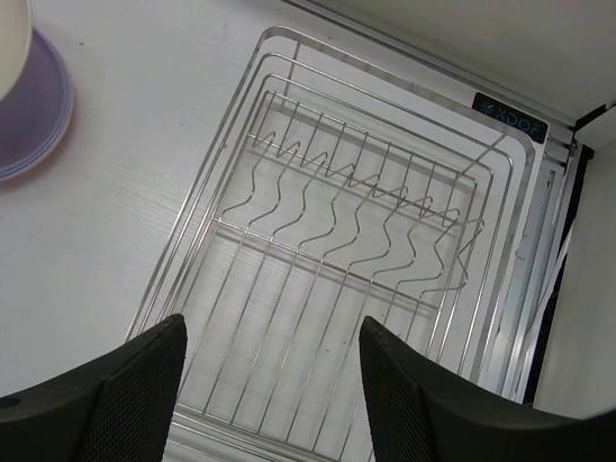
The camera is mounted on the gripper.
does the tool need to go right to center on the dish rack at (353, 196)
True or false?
true
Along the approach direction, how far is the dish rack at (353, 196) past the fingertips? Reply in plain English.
Approximately 328 millimetres.
